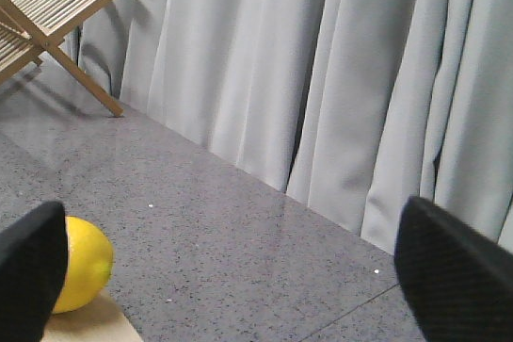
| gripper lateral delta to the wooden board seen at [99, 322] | Left 3.9 in |
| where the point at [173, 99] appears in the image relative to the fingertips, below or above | Above |
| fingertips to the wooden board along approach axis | 6.3 in |
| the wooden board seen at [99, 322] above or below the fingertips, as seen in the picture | Below |
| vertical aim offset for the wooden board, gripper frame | Down 7.5 in |
